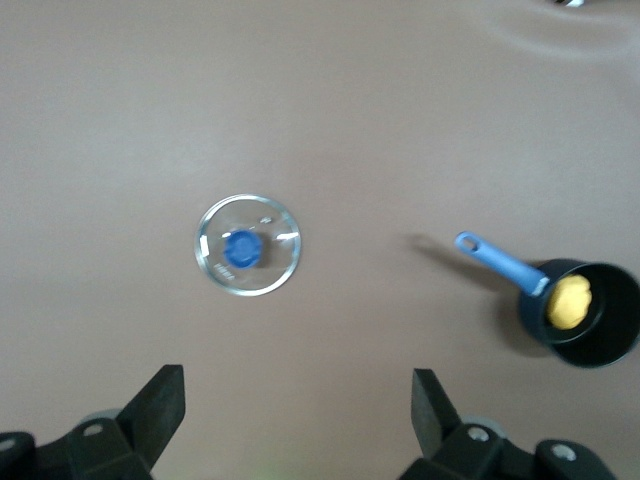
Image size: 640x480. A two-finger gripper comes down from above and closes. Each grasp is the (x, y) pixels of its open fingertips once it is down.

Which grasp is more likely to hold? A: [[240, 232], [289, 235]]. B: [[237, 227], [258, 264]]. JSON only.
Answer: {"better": "B", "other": "finger_hits_object"}

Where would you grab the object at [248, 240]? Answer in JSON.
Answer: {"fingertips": [[232, 227], [259, 267]]}

